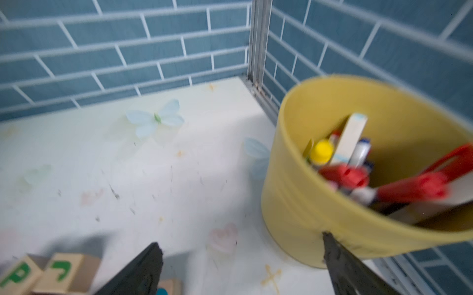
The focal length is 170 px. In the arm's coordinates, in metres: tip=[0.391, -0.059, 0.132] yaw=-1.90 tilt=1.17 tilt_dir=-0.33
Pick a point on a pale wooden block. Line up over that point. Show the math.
Pale wooden block: at (171, 285)
Where the gripper would land: (241, 274)
Gap right in the image ≈ -0.064 m
Gap up in the image ≈ -0.012 m
Image right, in the arm's axes = (cos(yaw), sin(yaw)) = (cos(-1.90), sin(-1.90)) = (-0.323, -0.946)
Image up, in the arm's axes = (-sin(yaw), cos(yaw)) = (0.946, -0.323)
Move = gap right × image right + gap up × image up = -0.064 × (-0.323, -0.946) + (-0.012) × (0.946, -0.323) = (0.009, 0.064) m
Target = tip + move = (0.391, -0.059) + (0.009, 0.064) = (0.400, 0.005) m
Distance to move = √(0.009² + 0.064²) = 0.065 m
Lined up to begin with (within 0.02 m)? 0.065 ≥ 0.02, so no
